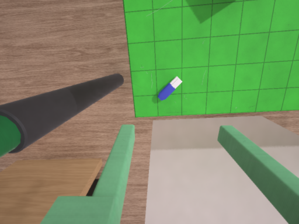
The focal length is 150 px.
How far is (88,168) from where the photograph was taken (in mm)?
1096

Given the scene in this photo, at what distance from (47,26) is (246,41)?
3.742 feet

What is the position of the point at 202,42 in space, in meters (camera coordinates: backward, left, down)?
(-0.212, -0.077, -0.101)

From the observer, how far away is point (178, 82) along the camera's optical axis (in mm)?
223

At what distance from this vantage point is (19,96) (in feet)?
3.528

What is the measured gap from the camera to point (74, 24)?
0.901m

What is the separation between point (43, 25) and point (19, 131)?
38.60 inches

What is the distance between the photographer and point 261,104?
23.6 cm

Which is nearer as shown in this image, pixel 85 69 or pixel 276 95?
pixel 276 95

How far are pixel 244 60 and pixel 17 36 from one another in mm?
1298

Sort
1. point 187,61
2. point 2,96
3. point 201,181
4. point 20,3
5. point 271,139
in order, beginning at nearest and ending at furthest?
point 187,61, point 201,181, point 271,139, point 20,3, point 2,96

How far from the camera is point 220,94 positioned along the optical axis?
0.235 metres

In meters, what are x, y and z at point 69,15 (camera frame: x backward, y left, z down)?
(-0.887, 0.486, -0.589)

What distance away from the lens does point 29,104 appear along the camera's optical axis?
0.942 feet

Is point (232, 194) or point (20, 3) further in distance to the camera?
point (20, 3)

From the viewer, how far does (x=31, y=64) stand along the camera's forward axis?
3.266ft

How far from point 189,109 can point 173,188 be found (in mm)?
361

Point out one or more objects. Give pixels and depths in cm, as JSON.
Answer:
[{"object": "plug", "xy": [169, 88], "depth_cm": 22.4}]
